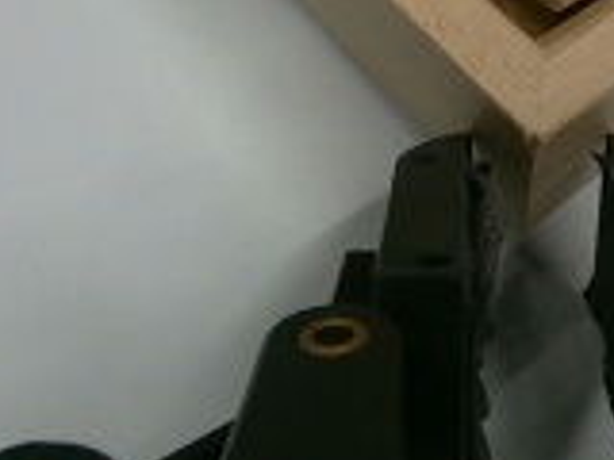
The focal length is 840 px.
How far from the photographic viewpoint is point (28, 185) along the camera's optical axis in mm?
133

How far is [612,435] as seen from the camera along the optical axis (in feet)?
0.335

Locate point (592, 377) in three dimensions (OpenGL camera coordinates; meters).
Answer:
(0.037, -0.019, -0.106)

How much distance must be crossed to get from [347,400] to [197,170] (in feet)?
0.240

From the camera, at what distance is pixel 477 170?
0.087m

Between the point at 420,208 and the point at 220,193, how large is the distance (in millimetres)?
54

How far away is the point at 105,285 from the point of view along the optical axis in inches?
4.86

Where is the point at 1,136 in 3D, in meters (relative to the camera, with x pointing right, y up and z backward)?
(-0.046, 0.015, -0.138)

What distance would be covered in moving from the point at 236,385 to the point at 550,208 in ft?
0.155

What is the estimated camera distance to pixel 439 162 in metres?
0.086

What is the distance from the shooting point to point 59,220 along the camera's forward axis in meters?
0.129

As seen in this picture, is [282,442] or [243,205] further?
[243,205]

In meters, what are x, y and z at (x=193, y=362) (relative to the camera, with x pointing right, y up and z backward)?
(-0.014, -0.017, -0.116)

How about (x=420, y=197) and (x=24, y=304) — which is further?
(x=24, y=304)

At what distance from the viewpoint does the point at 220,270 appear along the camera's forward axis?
0.399 feet

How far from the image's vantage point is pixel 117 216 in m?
0.128

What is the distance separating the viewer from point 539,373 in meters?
0.107

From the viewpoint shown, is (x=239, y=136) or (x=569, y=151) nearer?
(x=569, y=151)

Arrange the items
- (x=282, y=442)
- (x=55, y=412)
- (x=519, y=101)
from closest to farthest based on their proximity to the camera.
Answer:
(x=282, y=442), (x=519, y=101), (x=55, y=412)

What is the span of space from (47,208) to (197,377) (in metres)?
0.036

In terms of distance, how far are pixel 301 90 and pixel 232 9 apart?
0.021m

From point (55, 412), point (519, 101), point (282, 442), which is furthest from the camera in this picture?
point (55, 412)
